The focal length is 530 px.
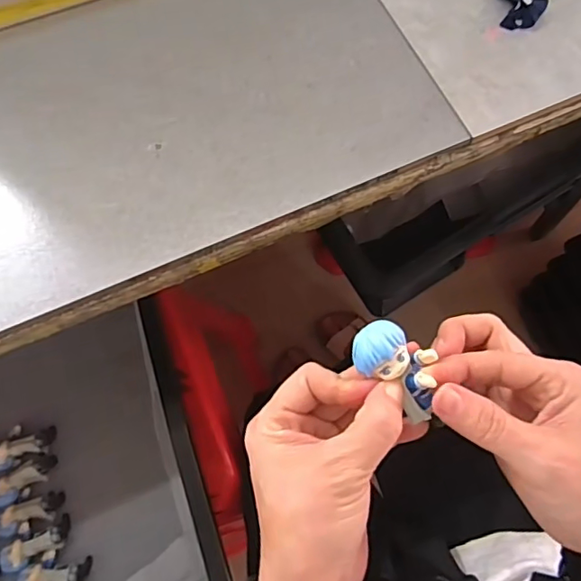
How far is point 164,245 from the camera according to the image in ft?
1.201

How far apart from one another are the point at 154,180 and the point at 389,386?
0.739ft

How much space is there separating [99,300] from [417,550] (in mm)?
322

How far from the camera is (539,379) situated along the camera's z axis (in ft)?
0.840

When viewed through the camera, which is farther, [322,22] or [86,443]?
[86,443]

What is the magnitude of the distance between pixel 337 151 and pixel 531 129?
0.486 feet

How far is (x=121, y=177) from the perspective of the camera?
0.385 metres

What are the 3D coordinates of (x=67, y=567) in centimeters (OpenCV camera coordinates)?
(-20.7, 25.5, 56.8)

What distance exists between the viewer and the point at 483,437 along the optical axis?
243mm

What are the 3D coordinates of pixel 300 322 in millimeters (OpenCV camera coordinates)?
(25, 60, 1156)

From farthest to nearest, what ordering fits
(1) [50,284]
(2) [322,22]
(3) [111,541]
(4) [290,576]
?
(3) [111,541] > (2) [322,22] > (1) [50,284] > (4) [290,576]

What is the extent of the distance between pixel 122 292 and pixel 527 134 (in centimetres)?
31.2

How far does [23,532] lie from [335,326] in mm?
606

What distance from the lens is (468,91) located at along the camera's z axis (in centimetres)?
37.6

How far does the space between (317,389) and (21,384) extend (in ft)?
1.592

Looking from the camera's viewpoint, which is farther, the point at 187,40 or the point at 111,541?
the point at 111,541

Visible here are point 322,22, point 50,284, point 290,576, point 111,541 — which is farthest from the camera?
point 111,541

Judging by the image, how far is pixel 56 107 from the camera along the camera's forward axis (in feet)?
1.337

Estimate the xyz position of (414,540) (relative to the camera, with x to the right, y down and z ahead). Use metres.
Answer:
(0.106, 0.205, 0.472)

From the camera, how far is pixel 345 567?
0.825 ft

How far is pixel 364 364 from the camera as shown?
0.263 metres

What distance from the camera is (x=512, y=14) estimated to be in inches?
15.09

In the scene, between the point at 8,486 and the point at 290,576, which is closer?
the point at 290,576
